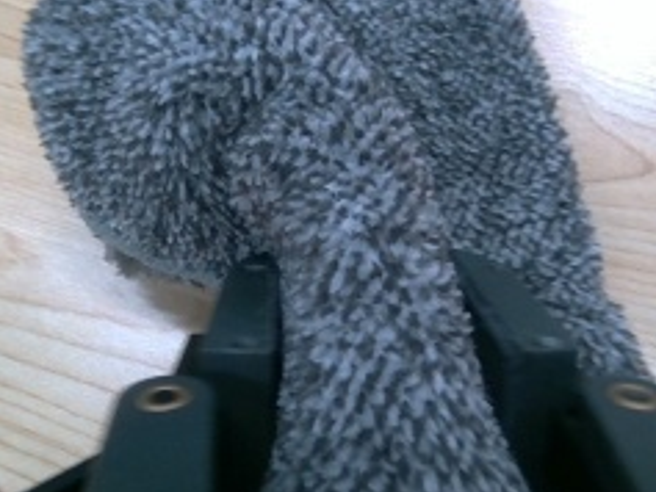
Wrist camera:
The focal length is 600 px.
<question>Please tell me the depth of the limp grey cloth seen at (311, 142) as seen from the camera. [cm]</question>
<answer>~8.4 cm</answer>
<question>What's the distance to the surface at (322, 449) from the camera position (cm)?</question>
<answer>~6.5 cm</answer>
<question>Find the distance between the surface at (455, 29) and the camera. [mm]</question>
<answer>~110 mm</answer>
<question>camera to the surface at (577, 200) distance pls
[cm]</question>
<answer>~10.4 cm</answer>
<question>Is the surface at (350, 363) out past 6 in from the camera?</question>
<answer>no</answer>
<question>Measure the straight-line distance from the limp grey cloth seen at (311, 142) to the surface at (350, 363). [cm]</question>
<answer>~3.2 cm</answer>
